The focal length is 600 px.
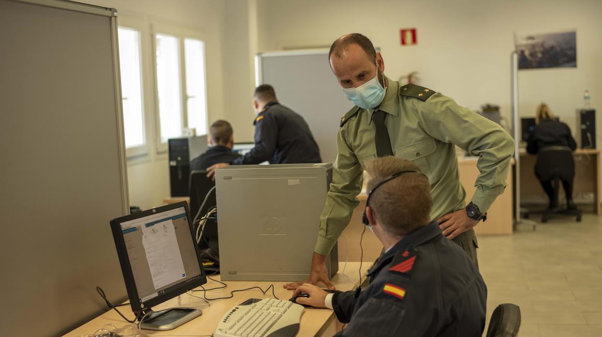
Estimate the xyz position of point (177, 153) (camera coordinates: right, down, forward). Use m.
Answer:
(-1.02, -0.12, 4.93)

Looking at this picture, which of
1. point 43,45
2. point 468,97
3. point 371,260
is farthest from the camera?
point 468,97

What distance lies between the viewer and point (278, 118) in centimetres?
470

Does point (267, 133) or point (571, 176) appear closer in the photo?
point (267, 133)

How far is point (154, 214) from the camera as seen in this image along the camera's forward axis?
189cm

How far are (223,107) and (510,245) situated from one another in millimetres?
3681

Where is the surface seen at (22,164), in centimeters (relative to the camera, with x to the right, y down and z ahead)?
(-76, -1, 163)

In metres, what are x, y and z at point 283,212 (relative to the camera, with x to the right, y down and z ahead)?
(-0.06, 0.16, 2.22)

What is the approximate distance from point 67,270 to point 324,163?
3.15 feet

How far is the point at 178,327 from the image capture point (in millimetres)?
1804

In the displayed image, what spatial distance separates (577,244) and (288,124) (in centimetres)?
317

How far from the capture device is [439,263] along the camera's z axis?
1380 millimetres

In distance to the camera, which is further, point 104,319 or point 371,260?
point 371,260

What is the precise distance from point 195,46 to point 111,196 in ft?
16.3

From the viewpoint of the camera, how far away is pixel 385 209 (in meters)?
1.42

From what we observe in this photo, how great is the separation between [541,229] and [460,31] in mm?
2822

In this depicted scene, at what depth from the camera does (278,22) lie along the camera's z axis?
27.4 feet

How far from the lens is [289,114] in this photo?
4.71m

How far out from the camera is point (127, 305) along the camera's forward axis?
200 cm

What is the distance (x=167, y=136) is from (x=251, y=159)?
1676 millimetres

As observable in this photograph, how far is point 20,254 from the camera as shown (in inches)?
64.0

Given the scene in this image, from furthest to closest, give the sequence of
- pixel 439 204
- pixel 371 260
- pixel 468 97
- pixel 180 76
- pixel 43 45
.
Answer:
pixel 468 97 > pixel 180 76 > pixel 371 260 > pixel 439 204 > pixel 43 45

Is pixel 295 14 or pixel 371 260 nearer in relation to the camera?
pixel 371 260
